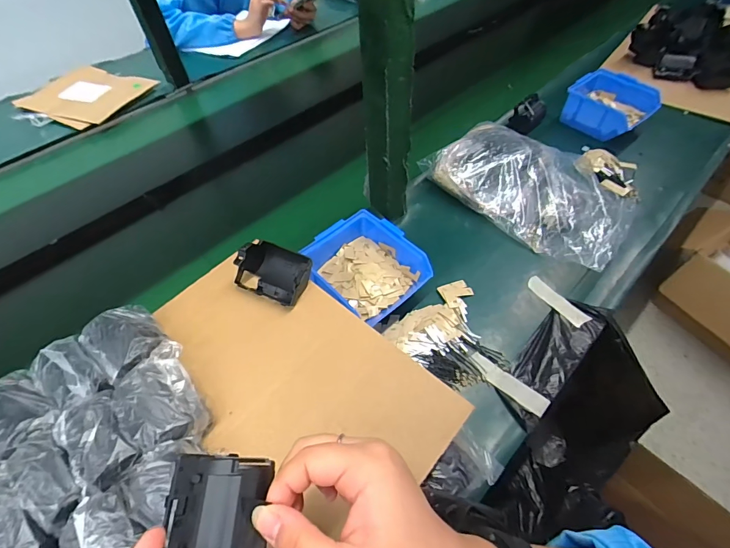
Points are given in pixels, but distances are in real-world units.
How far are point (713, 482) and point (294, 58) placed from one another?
1660mm

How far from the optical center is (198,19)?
107.6 cm

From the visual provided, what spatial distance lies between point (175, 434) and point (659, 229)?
2.188ft

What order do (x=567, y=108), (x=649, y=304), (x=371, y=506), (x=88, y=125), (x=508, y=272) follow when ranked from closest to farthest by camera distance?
(x=371, y=506), (x=508, y=272), (x=567, y=108), (x=88, y=125), (x=649, y=304)

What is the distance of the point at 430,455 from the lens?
30.8 centimetres

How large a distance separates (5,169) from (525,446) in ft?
3.637

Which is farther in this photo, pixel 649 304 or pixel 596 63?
pixel 649 304

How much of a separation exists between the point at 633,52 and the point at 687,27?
107 millimetres

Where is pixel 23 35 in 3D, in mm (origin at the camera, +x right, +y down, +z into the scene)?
(-1760, -1226, 1969)

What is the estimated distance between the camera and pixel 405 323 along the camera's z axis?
492 millimetres

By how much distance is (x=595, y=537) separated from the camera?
251mm

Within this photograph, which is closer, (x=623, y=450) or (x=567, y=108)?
(x=623, y=450)

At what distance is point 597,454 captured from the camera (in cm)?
62.8

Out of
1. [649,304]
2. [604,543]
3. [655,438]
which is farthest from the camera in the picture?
[649,304]

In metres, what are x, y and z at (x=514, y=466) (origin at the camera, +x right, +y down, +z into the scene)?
(0.213, 0.276, 0.548)

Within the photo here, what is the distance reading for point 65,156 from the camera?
2.711 feet

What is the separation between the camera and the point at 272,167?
0.730 m

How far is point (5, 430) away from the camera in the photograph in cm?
29.9

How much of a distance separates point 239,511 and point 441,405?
18.8 cm

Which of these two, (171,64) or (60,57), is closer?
(171,64)

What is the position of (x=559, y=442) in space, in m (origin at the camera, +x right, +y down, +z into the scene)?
(0.356, 0.308, 0.701)

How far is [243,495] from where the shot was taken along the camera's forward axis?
199mm

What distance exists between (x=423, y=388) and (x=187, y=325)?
9.53 inches
